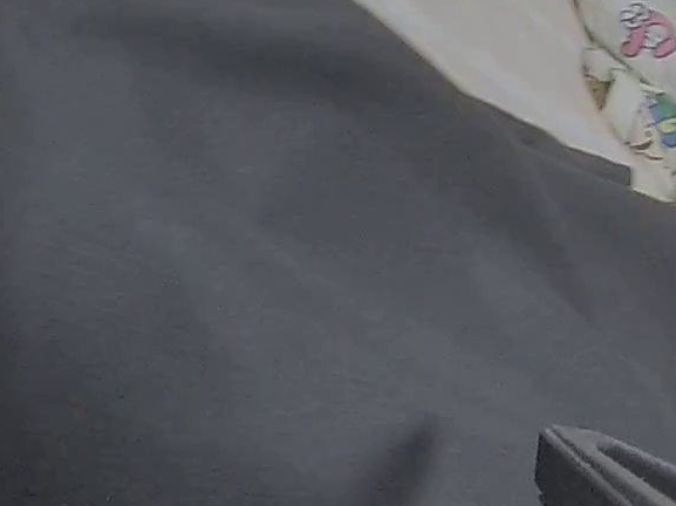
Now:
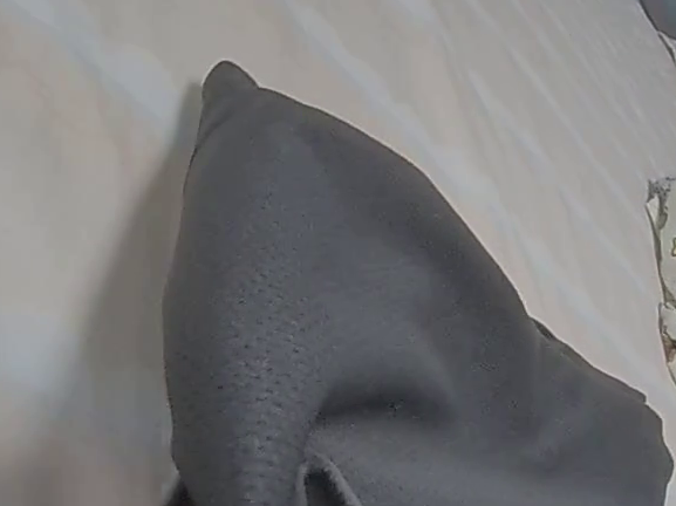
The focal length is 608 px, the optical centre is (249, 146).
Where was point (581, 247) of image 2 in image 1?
out of view
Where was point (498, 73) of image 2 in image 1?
out of view
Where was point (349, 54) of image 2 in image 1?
out of view
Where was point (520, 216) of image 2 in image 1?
out of view
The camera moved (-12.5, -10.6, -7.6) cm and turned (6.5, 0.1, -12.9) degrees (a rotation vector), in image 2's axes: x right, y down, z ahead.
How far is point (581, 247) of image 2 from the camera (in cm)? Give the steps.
Same point in image 1: out of view, so can't triangulate
Estimated depth ≈ 34.3 cm
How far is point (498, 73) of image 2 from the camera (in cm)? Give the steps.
Same point in image 1: out of view, so can't triangulate
Estimated depth ≈ 34.6 cm
